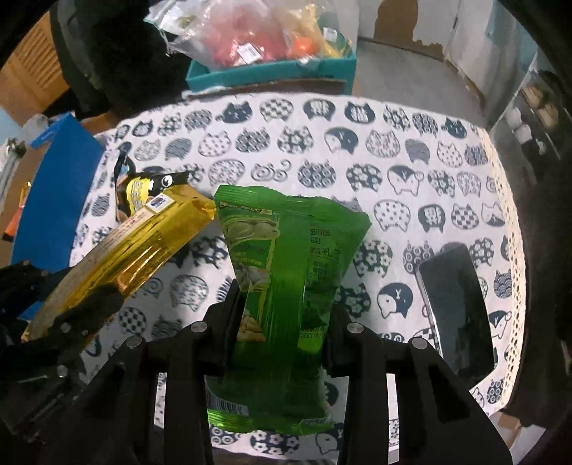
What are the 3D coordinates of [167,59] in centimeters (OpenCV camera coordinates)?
(-30.1, -47.3, 41.0)

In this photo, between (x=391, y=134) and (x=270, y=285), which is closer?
(x=270, y=285)

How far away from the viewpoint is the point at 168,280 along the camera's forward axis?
0.678 ft

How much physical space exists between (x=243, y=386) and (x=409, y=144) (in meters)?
0.284

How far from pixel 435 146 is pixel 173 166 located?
338mm

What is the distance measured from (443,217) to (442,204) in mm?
17

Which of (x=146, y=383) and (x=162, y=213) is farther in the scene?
(x=162, y=213)

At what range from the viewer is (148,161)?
0.251 m

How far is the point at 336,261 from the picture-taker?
8.4 cm

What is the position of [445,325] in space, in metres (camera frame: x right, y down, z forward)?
(0.161, 0.090, 0.150)

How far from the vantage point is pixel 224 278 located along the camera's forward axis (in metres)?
0.205

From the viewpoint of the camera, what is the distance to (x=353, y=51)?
0.322 metres

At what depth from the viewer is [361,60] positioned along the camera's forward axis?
881 millimetres

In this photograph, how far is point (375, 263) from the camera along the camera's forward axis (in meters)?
0.195

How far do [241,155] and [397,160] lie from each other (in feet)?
0.596

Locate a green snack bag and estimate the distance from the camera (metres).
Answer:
(286, 258), 0.079 metres

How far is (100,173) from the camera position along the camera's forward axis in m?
0.258

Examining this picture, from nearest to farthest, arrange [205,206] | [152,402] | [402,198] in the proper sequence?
[152,402] < [205,206] < [402,198]

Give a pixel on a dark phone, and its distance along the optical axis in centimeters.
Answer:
(458, 304), 15.4 centimeters
